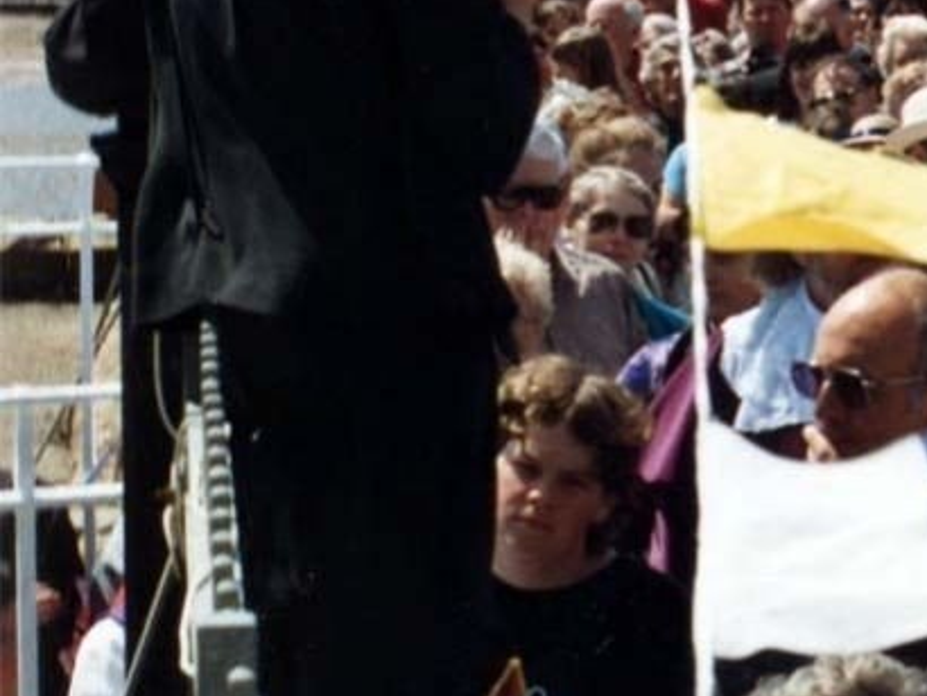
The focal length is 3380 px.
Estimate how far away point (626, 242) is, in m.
7.012
